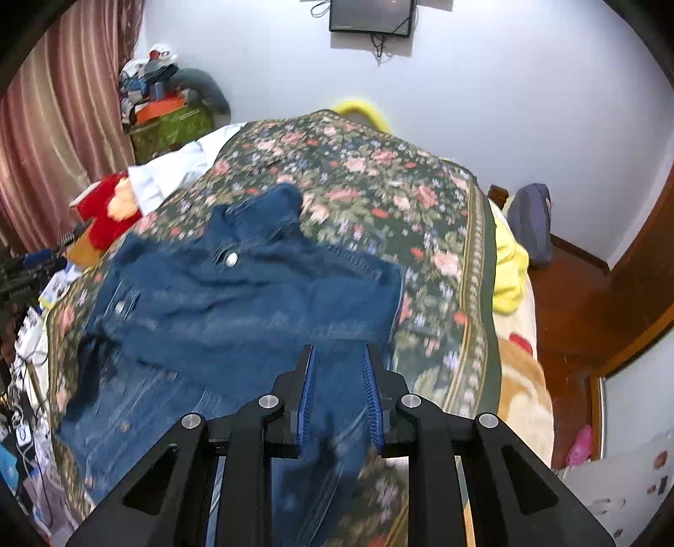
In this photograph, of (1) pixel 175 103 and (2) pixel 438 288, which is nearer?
(2) pixel 438 288

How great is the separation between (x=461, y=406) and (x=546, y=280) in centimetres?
139.9

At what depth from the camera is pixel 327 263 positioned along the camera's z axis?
32.4 centimetres

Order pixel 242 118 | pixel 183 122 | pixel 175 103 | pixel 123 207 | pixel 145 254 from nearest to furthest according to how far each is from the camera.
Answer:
pixel 145 254
pixel 123 207
pixel 175 103
pixel 183 122
pixel 242 118

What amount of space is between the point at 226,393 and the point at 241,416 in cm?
21.4

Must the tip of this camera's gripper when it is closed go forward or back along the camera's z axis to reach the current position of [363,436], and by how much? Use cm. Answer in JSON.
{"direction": "forward", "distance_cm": 7.8}

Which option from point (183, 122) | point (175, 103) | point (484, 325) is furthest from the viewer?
point (183, 122)

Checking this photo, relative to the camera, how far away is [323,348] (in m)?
0.251

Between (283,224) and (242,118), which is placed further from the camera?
(242,118)

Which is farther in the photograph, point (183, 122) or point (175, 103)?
point (183, 122)

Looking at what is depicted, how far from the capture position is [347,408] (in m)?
0.229

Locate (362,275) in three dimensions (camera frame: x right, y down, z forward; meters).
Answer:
(0.027, -0.009, 0.313)

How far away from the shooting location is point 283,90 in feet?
3.916

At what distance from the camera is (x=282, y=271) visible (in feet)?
1.106

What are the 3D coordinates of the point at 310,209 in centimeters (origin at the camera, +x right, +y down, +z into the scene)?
(-4.6, -11.7, 39.6)

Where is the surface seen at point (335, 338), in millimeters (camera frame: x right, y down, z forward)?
(-5, 55, 254)

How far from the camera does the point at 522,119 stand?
2.942 feet

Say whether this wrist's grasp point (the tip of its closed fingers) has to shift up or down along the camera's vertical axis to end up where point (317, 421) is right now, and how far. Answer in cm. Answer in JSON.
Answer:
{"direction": "down", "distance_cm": 9.4}

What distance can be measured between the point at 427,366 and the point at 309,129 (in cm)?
66.4

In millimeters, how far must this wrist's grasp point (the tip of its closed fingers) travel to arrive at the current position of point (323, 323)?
137

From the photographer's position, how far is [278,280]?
333mm

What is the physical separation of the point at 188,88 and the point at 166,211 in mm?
1292

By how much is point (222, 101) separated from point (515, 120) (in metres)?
1.740

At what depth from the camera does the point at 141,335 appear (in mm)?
294

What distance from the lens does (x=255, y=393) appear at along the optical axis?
0.791 feet

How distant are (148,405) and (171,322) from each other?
12.9 centimetres

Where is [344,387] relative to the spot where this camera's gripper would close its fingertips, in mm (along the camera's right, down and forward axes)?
(3, 65, 108)
